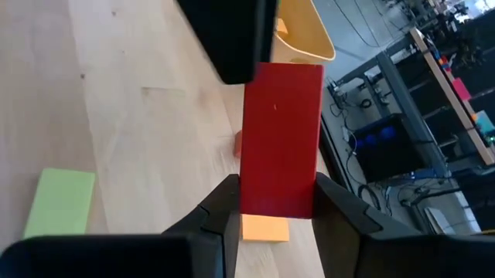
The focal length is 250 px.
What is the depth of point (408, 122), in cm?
211.3
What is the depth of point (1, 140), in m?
0.156
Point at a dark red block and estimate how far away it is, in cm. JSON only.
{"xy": [280, 132], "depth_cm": 9.8}
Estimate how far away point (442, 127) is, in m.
2.226
